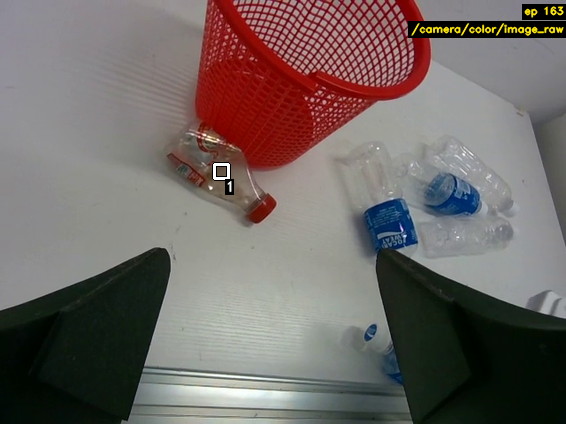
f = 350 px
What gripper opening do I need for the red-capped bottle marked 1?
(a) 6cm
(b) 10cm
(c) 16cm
(a) 6cm
